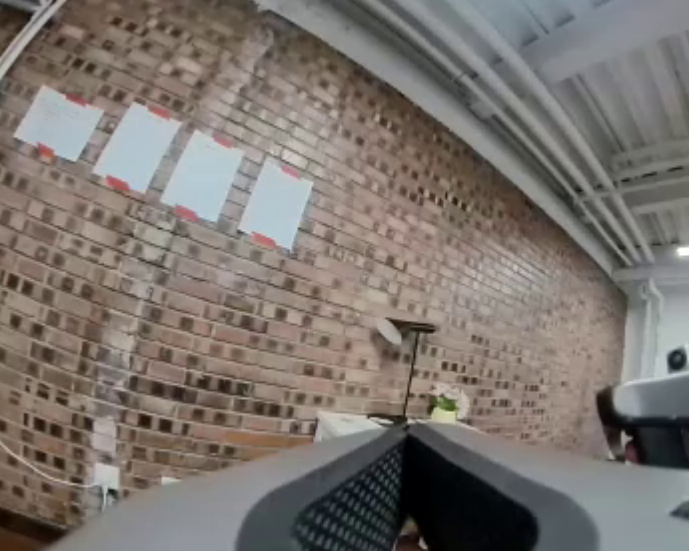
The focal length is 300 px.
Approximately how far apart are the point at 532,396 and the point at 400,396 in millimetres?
1251

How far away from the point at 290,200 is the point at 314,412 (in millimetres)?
859

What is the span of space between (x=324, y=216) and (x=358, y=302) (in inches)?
15.46

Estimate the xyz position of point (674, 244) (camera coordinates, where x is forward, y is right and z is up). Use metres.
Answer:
(2.284, 3.862, 0.378)

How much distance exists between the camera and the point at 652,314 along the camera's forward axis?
2556 mm

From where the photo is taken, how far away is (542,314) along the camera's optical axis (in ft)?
6.417

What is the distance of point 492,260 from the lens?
1709mm

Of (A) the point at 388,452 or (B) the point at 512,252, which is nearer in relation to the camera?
(A) the point at 388,452

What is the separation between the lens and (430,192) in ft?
4.977

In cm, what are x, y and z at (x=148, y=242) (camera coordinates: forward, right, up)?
(97.0, -67.0, 11.0)

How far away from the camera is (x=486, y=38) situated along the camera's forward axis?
1.122 metres

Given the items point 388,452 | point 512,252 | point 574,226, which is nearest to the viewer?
point 388,452

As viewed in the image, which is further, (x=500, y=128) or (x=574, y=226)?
(x=574, y=226)

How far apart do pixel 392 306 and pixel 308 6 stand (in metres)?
1.569

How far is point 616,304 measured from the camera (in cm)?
281.7

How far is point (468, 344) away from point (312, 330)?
918mm

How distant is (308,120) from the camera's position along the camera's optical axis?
4.066 ft

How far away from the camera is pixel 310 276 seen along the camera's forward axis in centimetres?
121.6

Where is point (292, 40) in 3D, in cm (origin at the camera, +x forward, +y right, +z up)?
(121.4, -28.1, 108.7)

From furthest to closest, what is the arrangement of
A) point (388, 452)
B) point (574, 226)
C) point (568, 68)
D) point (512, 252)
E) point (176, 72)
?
1. point (574, 226)
2. point (512, 252)
3. point (568, 68)
4. point (176, 72)
5. point (388, 452)

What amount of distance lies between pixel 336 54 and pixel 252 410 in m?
1.633

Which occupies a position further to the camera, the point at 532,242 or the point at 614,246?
the point at 614,246

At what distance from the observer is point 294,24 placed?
1.217 meters
